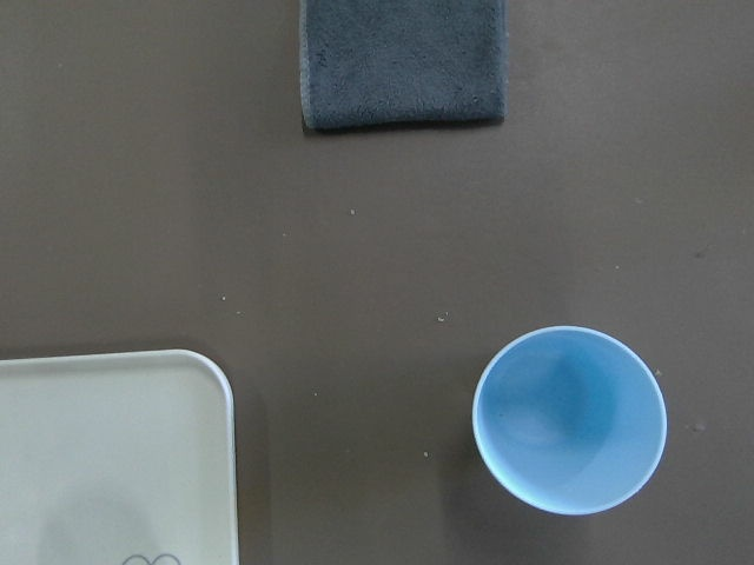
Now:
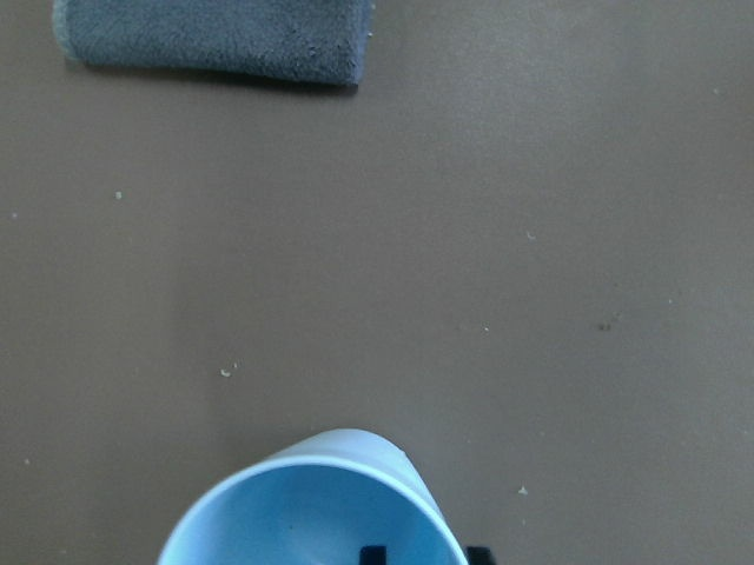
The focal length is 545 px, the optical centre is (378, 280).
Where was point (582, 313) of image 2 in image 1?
[682, 248]
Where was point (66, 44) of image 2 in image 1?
[310, 118]
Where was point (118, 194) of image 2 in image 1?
[352, 211]
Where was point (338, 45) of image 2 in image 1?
[492, 93]
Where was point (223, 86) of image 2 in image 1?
[412, 131]
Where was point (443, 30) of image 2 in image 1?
[557, 72]
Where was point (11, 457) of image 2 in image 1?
[306, 391]
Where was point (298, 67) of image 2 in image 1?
[466, 111]
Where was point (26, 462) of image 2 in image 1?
[316, 393]
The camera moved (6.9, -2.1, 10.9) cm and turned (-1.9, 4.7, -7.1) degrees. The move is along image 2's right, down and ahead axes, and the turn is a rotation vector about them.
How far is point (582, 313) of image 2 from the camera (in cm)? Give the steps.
Match in image 1: (682, 248)
Lens distortion: small
Corrected for the turn = (682, 248) rotated by (1.9, -4.7, 7.1) degrees = (629, 265)
Parallax in y = 265 - 313 = -48 px
Pixels from centre = 265 - 280 = -15 px
Depth = (focal length * move down - pixels from centre * move ahead) / parallax = (545 * (-2.1) - (-15) * 10.9) / (-48) = (-1144.5 - (-163.5)) / (-48) = -981 / (-48) = 20.4 cm
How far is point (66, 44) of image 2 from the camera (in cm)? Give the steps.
Match in image 1: (310, 118)
Lens distortion: small
Corrected for the turn = (310, 118) rotated by (1.9, -4.7, 7.1) degrees = (285, 86)
Parallax in x = 285 - 66 = 219 px
Pixels from centre = 285 - 378 = -93 px
Depth = (focal length * move right - pixels from centre * move ahead) / parallax = (545 * 6.9 - (-93) * 10.9) / 219 = (3760.5 - (-1013.7)) / 219 = 4774.2 / 219 = 21.8 cm
